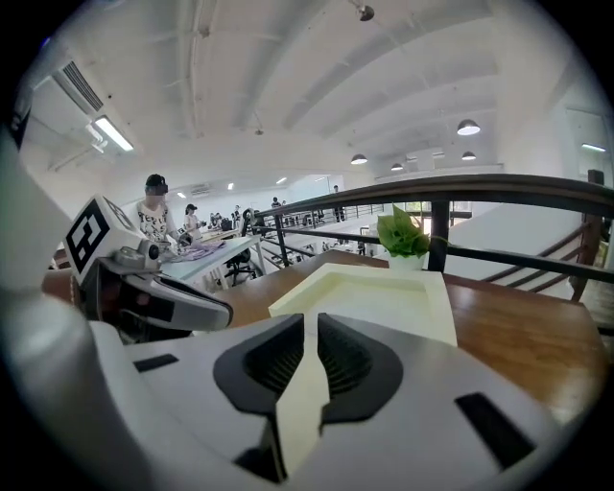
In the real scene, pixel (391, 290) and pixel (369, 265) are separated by 7.3 in, point to point.
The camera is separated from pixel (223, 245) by 52.1 in.
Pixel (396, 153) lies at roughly 174.8 in from the camera.
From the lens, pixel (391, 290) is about 12.5 in away.
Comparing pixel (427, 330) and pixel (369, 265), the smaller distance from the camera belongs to pixel (427, 330).
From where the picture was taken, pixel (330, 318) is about 3.6 in away.
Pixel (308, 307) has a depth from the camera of 12.8 in.
